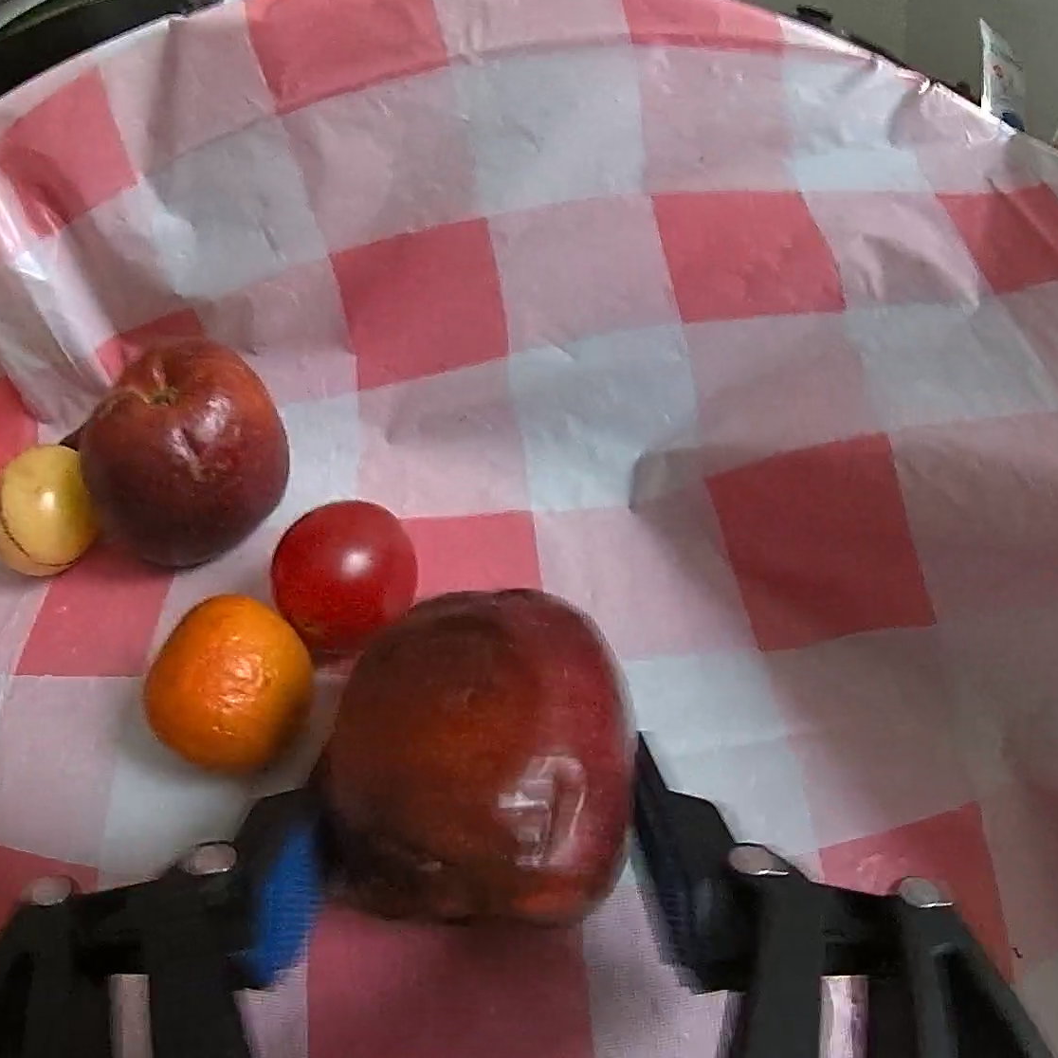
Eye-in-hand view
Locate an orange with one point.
(x=228, y=681)
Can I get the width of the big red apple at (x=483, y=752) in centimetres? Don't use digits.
Five centimetres
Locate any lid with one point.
No lid in this image
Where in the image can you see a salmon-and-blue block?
No salmon-and-blue block visible
